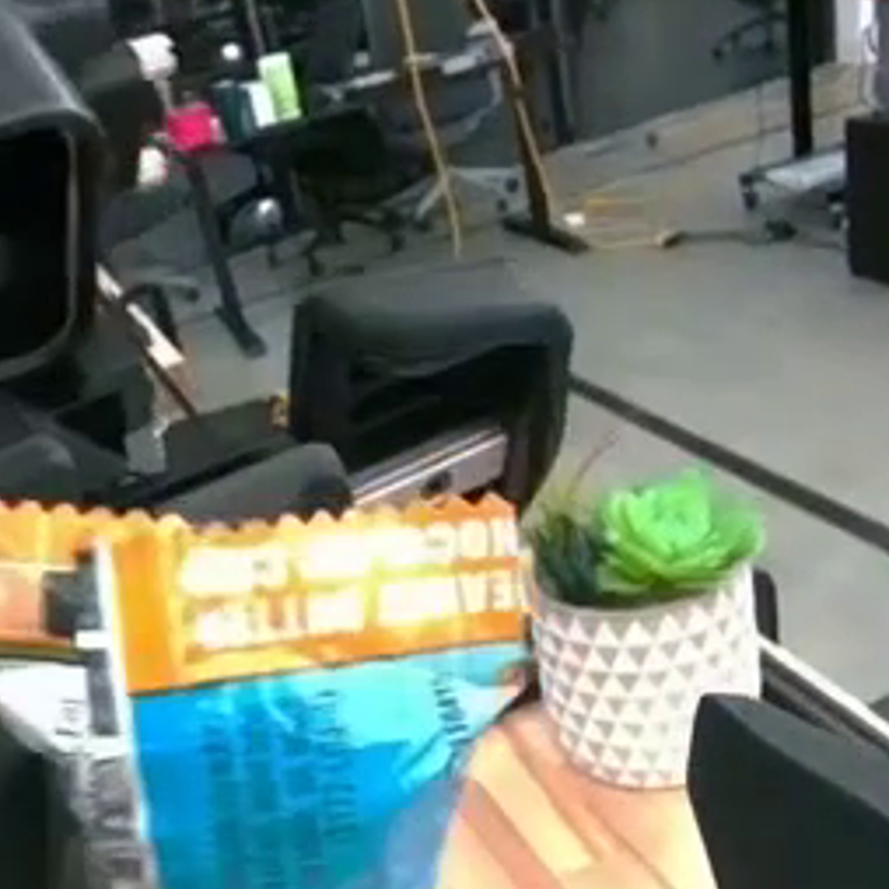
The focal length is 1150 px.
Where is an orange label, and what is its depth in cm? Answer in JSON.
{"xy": [288, 593], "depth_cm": 7.5}
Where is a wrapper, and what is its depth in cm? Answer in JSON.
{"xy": [288, 691], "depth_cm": 7.6}
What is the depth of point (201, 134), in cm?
413.4
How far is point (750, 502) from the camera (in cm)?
252.0
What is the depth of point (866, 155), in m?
3.301
